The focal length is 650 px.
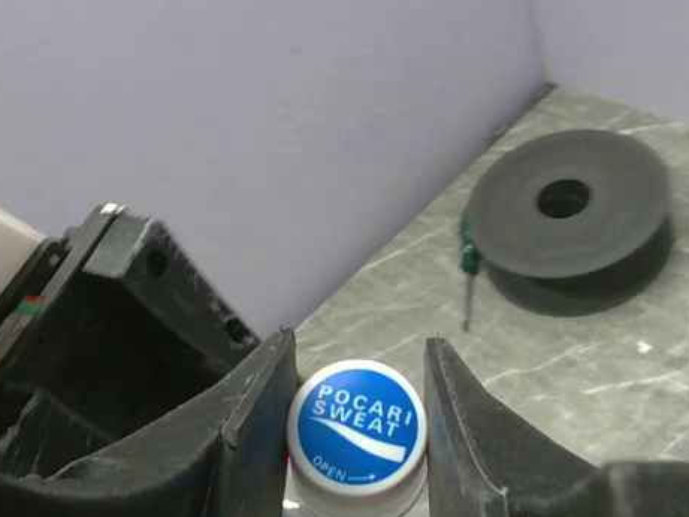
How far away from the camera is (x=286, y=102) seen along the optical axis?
0.669m

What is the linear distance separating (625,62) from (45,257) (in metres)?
0.739

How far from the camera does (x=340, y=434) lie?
130mm

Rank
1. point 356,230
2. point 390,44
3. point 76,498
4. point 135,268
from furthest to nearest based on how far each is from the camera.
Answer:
point 356,230 > point 390,44 > point 135,268 > point 76,498

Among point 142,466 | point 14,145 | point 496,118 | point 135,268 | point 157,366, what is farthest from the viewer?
point 496,118

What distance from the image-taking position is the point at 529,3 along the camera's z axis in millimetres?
808

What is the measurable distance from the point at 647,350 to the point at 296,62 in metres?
0.435

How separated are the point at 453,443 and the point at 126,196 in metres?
0.575

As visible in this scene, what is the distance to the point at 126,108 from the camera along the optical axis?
0.582 m

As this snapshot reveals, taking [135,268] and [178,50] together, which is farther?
[178,50]

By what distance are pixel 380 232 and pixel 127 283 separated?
25.61 inches

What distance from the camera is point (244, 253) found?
70.7 centimetres

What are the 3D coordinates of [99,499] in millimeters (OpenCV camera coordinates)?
(-19, 19, 51)

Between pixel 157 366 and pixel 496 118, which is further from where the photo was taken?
pixel 496 118

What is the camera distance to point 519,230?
0.630 m

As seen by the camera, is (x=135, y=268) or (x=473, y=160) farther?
(x=473, y=160)

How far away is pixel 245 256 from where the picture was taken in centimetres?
71.0

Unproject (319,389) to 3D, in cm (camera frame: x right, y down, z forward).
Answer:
(-0.5, 2.7, 13.5)

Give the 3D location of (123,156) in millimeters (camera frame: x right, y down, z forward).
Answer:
(-197, -92, 596)

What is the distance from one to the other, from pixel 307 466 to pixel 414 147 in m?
0.691

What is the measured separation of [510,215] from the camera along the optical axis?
64.6 centimetres

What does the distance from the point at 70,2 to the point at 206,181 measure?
0.641 ft

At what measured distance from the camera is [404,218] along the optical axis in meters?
0.824
